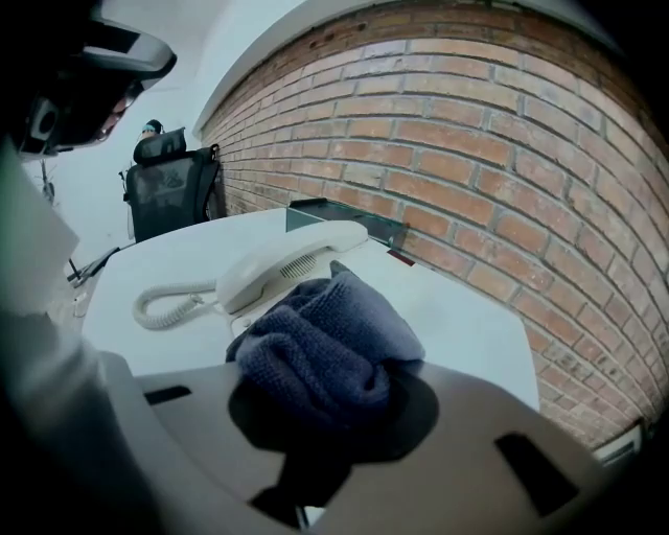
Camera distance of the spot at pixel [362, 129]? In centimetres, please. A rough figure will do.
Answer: Depth: 31 cm.
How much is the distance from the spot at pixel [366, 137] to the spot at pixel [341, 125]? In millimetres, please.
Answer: Straight line: 91 mm.
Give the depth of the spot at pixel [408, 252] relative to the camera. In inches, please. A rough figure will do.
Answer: 14 in.
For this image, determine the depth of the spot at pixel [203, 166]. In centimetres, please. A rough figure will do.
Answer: The spot at pixel [203, 166] sits about 95 cm away.
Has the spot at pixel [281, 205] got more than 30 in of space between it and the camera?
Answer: no
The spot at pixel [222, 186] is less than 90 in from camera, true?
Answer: yes
